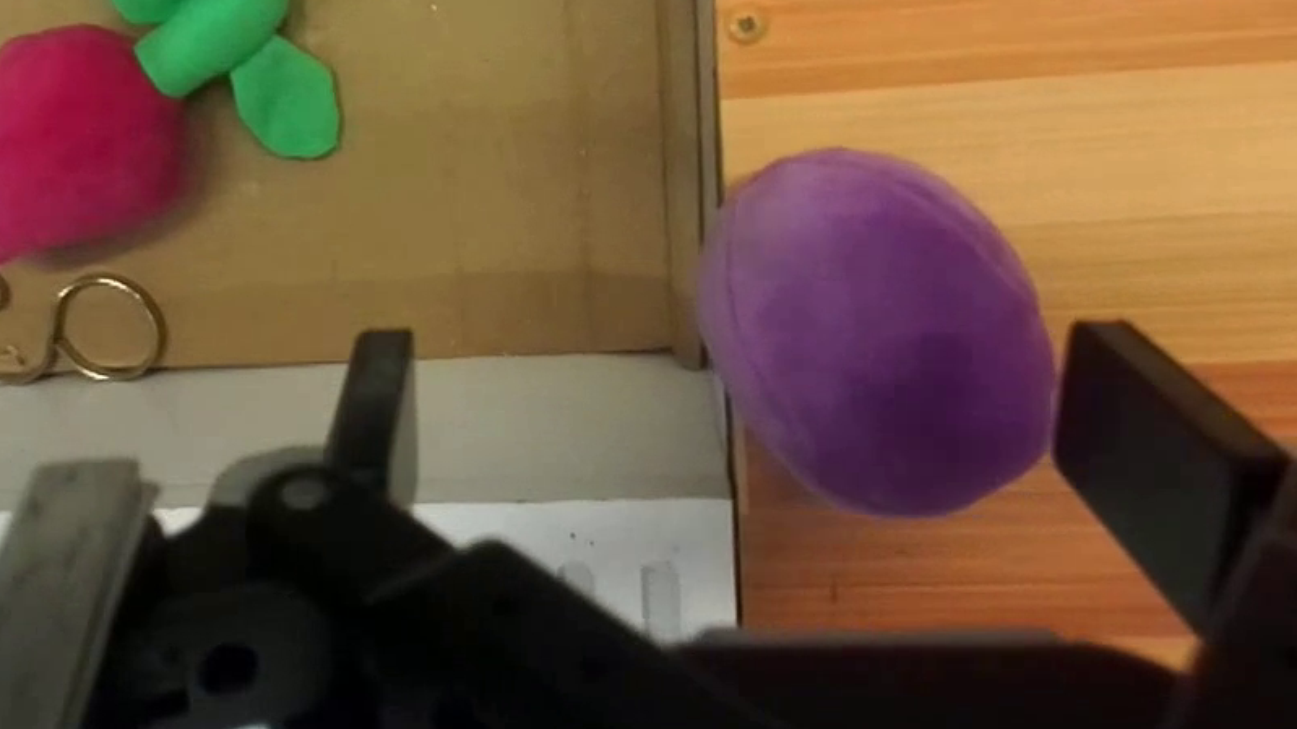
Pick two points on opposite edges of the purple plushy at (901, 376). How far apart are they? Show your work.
Real size ≈ 7.2 cm
Opposite edges: (782, 158), (971, 504)
Apparent size = √((971 − 782)² + (504 − 158)²) = 394 px
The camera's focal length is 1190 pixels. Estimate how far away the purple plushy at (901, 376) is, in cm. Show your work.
Depth = focal length × real size / apparent size = 1190 × 7.2 / 394 = 21.7 cm
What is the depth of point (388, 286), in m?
0.371
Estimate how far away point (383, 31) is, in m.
0.341
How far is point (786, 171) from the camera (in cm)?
22.9
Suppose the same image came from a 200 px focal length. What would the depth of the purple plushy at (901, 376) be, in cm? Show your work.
Depth = focal length × real size / apparent size = 200 × 7.2 / 394 = 3.7 cm
